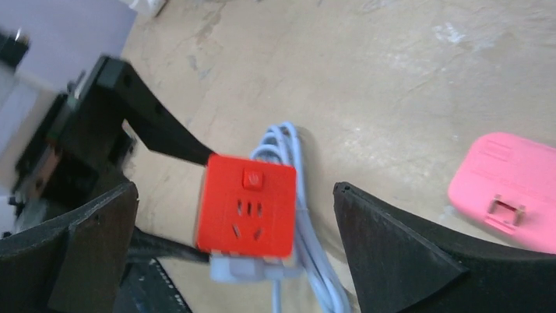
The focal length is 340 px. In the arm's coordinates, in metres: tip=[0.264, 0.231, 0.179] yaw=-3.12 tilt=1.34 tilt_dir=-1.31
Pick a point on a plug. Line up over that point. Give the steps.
Plug: at (246, 269)
Where the gripper would land: (390, 228)
Error right in the image ≈ -0.058 m
Error up in the image ≈ -0.029 m
Image right, in the arm's axes = (cos(yaw), sin(yaw)) = (cos(-3.12), sin(-3.12)) = (-1.000, -0.022)
Image up, in the arm's axes = (-sin(yaw), cos(yaw)) = (0.022, -1.000)
Move = error right * image right + error up * image up = -0.058 * (-1.000, -0.022) + (-0.029) * (0.022, -1.000) = (0.057, 0.030) m
Target = tip + move = (0.264, 0.231) + (0.057, 0.030) = (0.321, 0.261) m
Distance to move = sqrt(0.057^2 + 0.030^2) = 0.064 m
Lined up to begin with (within 0.02 m)? 0.064 >= 0.02, so no
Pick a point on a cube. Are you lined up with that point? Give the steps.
Cube: at (248, 206)
Where the gripper would land: (390, 228)
Error right in the image ≈ -0.041 m
Error up in the image ≈ 0.007 m
Image right, in the arm's axes = (cos(yaw), sin(yaw)) = (cos(-3.12), sin(-3.12)) = (-1.000, -0.022)
Image up, in the arm's axes = (-sin(yaw), cos(yaw)) = (0.022, -1.000)
Move = error right * image right + error up * image up = -0.041 * (-1.000, -0.022) + 0.007 * (0.022, -1.000) = (0.041, -0.006) m
Target = tip + move = (0.264, 0.231) + (0.041, -0.006) = (0.305, 0.225) m
Distance to move = sqrt(0.041^2 + (-0.006)^2) = 0.041 m
Lined up (within 0.02 m)? 0.041 >= 0.02, so no
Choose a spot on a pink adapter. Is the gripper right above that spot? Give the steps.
Pink adapter: at (510, 188)
Where the gripper would land: (390, 228)
Error right in the image ≈ 0.081 m
Error up in the image ≈ 0.011 m
Image right, in the arm's axes = (cos(yaw), sin(yaw)) = (cos(-3.12), sin(-3.12)) = (-1.000, -0.022)
Image up, in the arm's axes = (-sin(yaw), cos(yaw)) = (0.022, -1.000)
Move = error right * image right + error up * image up = 0.081 * (-1.000, -0.022) + 0.011 * (0.022, -1.000) = (-0.081, -0.013) m
Target = tip + move = (0.264, 0.231) + (-0.081, -0.013) = (0.183, 0.218) m
Distance to move = sqrt((-0.081)^2 + (-0.013)^2) = 0.082 m
Lined up (within 0.02 m)? 0.082 >= 0.02, so no
